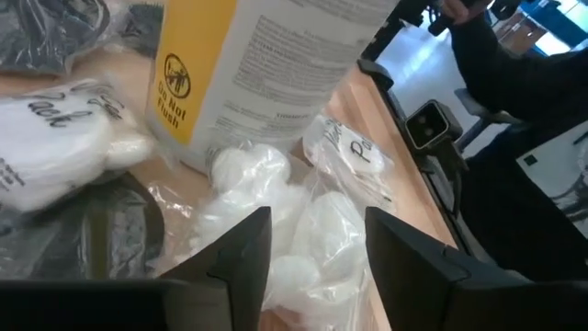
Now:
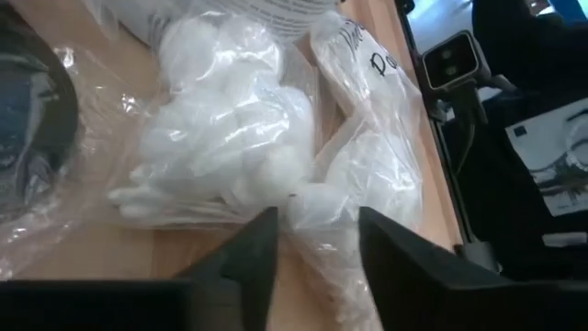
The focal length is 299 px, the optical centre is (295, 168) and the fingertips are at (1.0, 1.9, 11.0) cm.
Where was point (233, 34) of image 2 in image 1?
[256, 155]
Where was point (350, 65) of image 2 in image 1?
[335, 156]
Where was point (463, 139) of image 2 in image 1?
[454, 186]
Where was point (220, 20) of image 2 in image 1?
[248, 148]
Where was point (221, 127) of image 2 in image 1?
[245, 211]
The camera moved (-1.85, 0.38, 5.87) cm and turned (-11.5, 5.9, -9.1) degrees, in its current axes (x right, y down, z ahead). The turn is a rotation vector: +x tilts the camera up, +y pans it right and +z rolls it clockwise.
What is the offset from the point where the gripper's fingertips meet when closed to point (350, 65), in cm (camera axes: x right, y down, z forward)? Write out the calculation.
Same point in image 1: (335, 156)
Lens distortion: small
With the camera's turn undone = (335, 156) rotated by (11.5, -5.9, 9.1) degrees = (311, 99)
Shift in x = 311 − 350 = -39 px
Pixels from centre = 311 − 295 = 16 px
Depth = (focal length × move right − pixels from centre × move ahead) / shift = (299 × (-1.85) − 16 × 5.87) / (-39) = (-553.15 − 93.92) / (-39) = -647.07 / (-39) = 16.6 cm
Right of the camera = (x − centre x) × depth / focal length = (350 − 295) × 16.6 / 299 = 3.1 cm
Down from the camera = (y − centre y) × depth / focal length = (65 − 168) × 16.6 / 299 = -5.7 cm
From the fingertips = (right, down, depth) − fingertips = (3.1, -5.7, 16.6) − (1.0, 1.9, 11.0) = (2.1, -7.6, 5.6) cm
Would closing now pinch that exact spot? no
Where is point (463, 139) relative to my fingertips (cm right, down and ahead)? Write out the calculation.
Same point in image 1: (454, 186)
Lens distortion: small
With the camera's turn undone = (454, 186) rotated by (11.5, -5.9, 9.1) degrees = (417, 148)
Shift in x = 417 − 463 = -46 px
Pixels from centre = 417 − 295 = 122 px
Depth = (focal length × move right − pixels from centre × move ahead) / shift = (299 × (-1.85) − 122 × 5.87) / (-46) = (-553.15 − 716.14) / (-46) = -1269.29 / (-46) = 27.6 cm
Right of the camera = (x − centre x) × depth / focal length = (463 − 295) × 27.6 / 299 = 15.5 cm
Down from the camera = (y − centre y) × depth / focal length = (139 − 168) × 27.6 / 299 = -2.7 cm
From the fingertips = (right, down, depth) − fingertips = (15.5, -2.7, 27.6) − (1.0, 1.9, 11.0) = (14.5, -4.6, 16.6) cm
Would closing now pinch that exact spot? no
